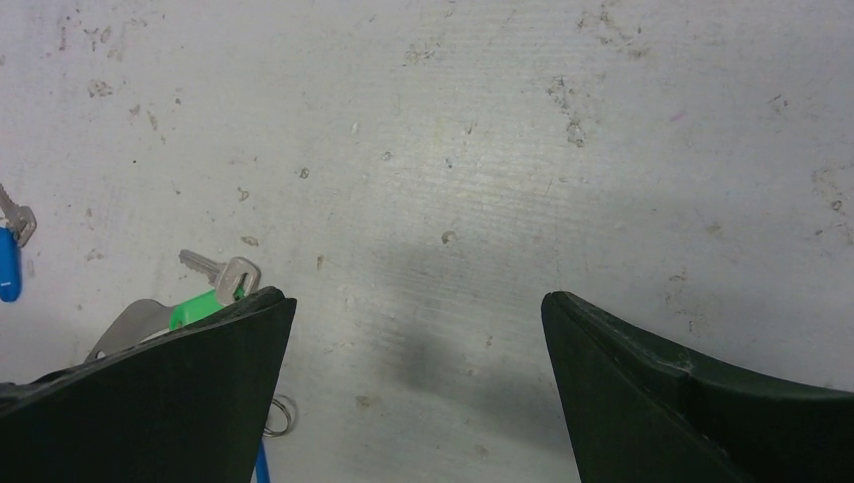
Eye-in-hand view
- Compute the depth of the blue-tagged key at (22,231) in camera coordinates.
A. 46.4 centimetres
B. 27.8 centimetres
C. 77.2 centimetres
- B
- Which side would I find the blue-tagged key at (22,231) on relative to my fingers, left or right?
A. right
B. left
- B
